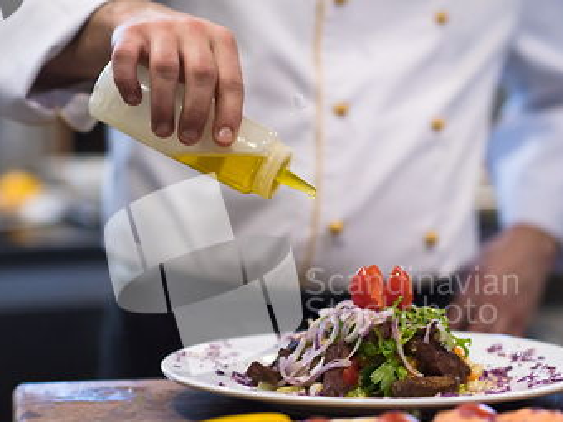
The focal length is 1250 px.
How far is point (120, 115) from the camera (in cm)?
87.7
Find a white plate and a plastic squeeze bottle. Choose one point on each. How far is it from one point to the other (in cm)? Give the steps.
White plate: pixel (489, 351), depth ≈ 102.2 cm
Plastic squeeze bottle: pixel (204, 156), depth ≈ 88.3 cm
Offset in the image plane ≈ 26.5 cm
Depth offset = 102.2 - 88.3 = 13.9 cm
Distance = √(offset in the image plane² + depth offset²) = √(26.5² + 13.9²) = 29.9 cm
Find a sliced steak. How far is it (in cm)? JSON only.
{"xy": [424, 386], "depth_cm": 84.2}
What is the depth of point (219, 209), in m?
1.211
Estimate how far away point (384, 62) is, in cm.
124.6
